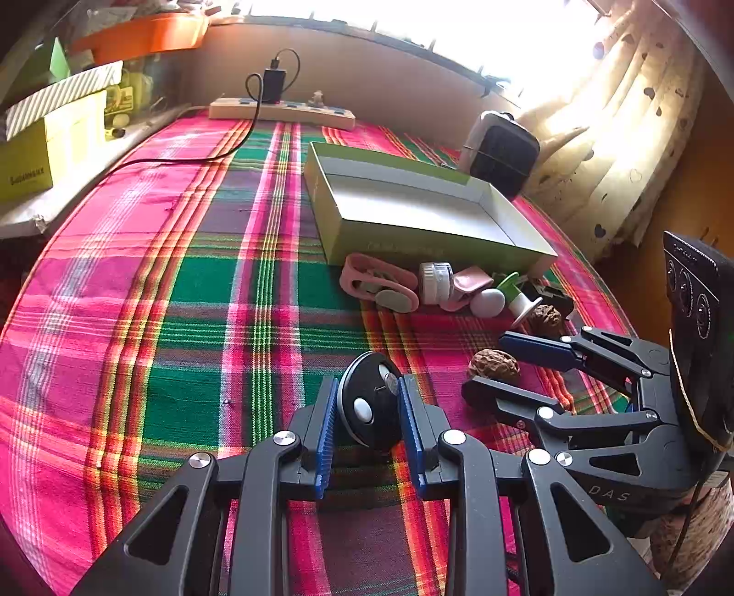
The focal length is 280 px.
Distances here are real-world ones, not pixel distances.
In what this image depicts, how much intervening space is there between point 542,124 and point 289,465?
0.806 meters

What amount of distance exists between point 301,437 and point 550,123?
0.811 meters

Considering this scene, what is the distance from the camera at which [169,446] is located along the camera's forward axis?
8.7cm

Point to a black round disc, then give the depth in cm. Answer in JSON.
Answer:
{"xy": [367, 412], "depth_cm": 10.6}

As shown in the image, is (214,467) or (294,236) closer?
(214,467)

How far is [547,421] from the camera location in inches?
3.78

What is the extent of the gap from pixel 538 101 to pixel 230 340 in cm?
79.5

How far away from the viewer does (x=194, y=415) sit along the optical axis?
0.327 feet

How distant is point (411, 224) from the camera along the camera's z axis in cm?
24.5

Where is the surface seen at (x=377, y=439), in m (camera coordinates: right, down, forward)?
(0.004, 0.052, 0.107)

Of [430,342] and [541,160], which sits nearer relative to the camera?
[430,342]

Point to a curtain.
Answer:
(619, 114)

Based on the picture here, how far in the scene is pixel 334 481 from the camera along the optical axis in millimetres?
102

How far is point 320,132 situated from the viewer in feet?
1.218

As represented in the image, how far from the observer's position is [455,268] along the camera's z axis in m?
0.212

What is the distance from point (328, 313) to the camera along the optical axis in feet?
0.515

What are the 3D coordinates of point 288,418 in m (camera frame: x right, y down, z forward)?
(-0.034, 0.046, 0.114)

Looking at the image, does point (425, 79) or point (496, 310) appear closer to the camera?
point (496, 310)

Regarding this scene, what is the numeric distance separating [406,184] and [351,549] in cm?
32.7
